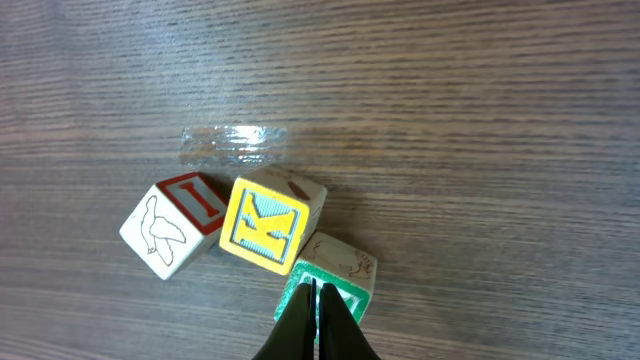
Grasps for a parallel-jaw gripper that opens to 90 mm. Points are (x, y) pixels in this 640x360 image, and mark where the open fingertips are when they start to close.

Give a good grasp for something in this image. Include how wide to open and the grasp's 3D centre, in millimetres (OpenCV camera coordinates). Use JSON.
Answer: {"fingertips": [[296, 279], [337, 164]], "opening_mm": 55, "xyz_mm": [0, 19, 137]}

